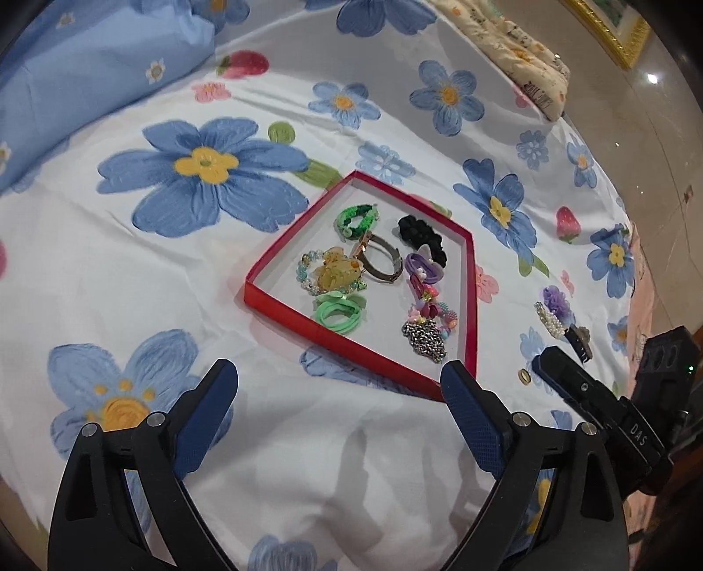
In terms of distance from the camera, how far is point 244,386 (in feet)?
0.433

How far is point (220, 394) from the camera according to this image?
0.295ft

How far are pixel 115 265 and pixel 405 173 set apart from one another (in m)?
0.468

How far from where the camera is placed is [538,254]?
551mm

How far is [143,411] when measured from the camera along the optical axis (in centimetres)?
11.8

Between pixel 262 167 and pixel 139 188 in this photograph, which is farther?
pixel 262 167

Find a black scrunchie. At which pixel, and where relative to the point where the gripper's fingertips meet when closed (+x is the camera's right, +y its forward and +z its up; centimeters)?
[421,233], offset (11.4, 22.7, 11.2)

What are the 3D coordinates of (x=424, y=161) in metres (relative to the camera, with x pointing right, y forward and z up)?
(0.177, 0.497, 0.264)

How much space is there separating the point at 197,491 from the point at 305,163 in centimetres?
39.7

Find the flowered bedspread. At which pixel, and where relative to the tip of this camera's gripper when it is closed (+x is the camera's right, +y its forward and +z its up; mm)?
(132, 272), offset (-167, 42, 48)

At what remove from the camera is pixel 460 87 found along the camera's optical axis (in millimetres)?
421

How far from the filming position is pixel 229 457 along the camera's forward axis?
0.361ft

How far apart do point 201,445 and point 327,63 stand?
2.040 ft

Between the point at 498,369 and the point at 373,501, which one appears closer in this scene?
the point at 373,501

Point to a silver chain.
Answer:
(425, 341)

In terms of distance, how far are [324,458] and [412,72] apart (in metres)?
0.621

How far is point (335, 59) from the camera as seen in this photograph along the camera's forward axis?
0.407 metres

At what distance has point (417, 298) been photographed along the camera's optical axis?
0.960 feet

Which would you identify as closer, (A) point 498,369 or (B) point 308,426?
(B) point 308,426

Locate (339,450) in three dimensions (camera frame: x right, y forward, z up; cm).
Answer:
(0.0, 13.3, -9.1)
